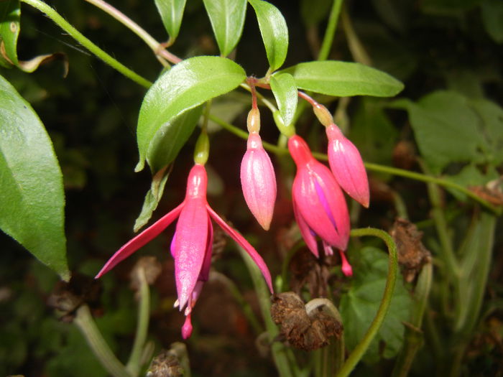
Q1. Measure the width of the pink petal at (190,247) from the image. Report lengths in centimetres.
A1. Maybe 0.7 cm.

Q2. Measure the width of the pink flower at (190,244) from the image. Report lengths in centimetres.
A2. Maybe 3.8 cm.

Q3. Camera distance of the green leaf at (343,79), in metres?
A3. About 0.165 m.

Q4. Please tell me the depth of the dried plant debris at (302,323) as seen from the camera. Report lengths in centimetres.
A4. Roughly 15.7 cm from the viewpoint.

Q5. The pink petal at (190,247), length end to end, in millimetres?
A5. About 25 mm.

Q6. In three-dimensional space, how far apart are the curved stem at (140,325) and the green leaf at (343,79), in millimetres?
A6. That's roughly 92 mm.

